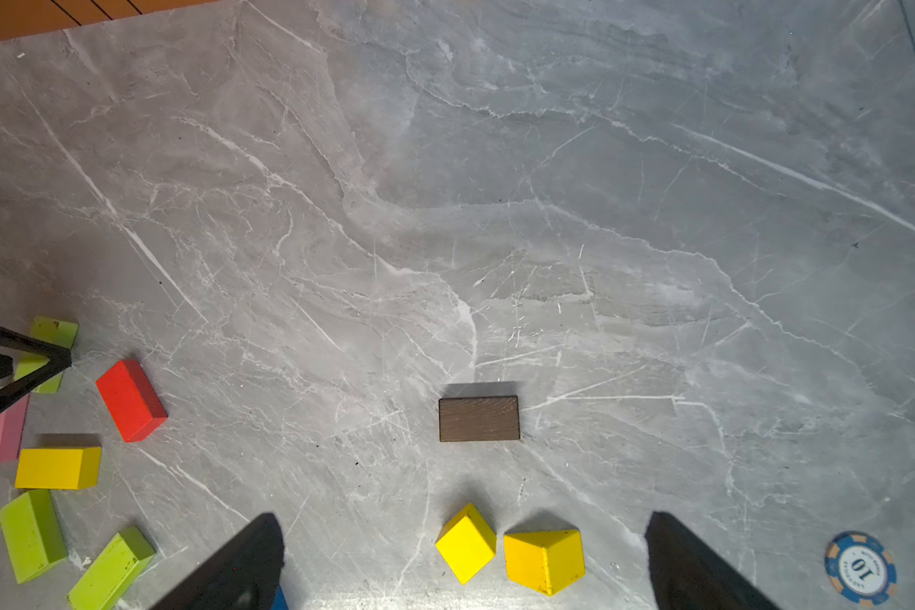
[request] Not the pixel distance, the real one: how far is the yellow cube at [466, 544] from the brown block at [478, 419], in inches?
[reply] approx 3.0 in
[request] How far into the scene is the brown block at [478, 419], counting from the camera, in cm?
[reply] 27.5 cm.
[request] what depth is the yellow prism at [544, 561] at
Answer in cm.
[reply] The yellow prism at [544, 561] sits about 24.3 cm away.
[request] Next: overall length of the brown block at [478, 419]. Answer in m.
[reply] About 0.060 m.
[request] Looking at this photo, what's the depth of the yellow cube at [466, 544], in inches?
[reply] It's 9.8 in away.
